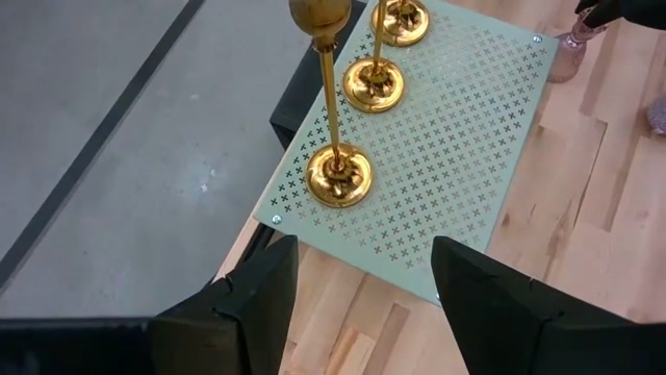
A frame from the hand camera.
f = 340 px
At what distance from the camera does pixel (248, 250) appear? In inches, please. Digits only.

17.7

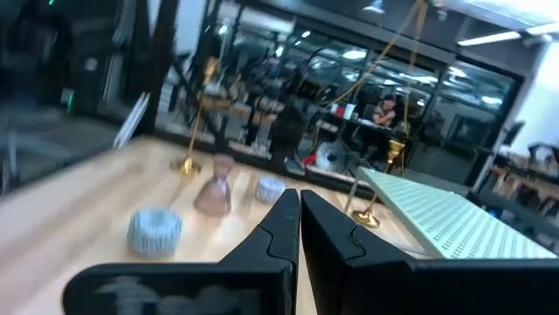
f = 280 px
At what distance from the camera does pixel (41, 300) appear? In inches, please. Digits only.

10.0

